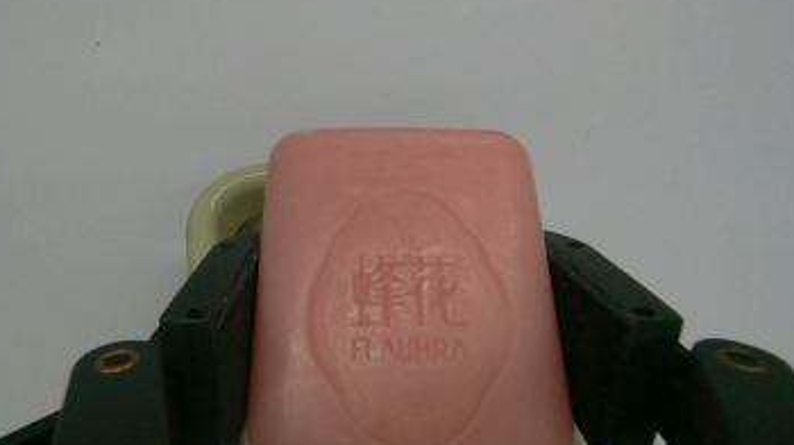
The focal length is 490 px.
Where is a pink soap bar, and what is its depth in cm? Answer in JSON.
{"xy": [409, 416], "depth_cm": 6.5}
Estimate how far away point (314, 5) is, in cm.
23.3
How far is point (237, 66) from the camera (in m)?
0.211
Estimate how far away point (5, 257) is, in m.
0.163
